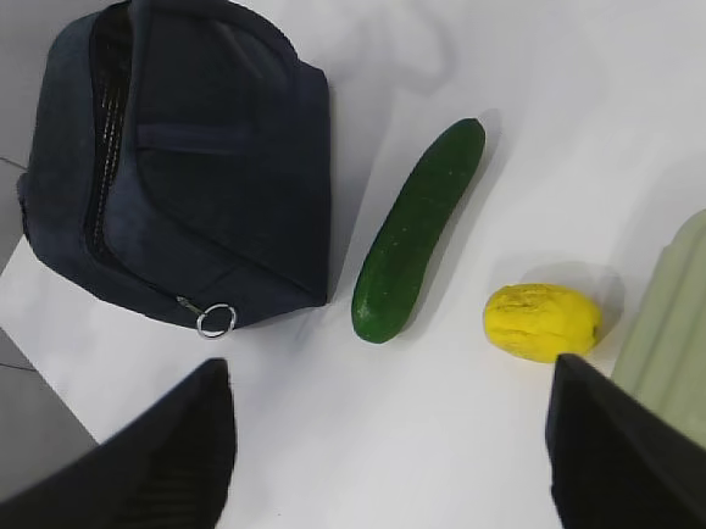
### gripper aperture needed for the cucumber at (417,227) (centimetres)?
3.9 cm

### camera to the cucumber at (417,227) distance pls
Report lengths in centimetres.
41.3 cm

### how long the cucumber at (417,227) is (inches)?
6.8 in

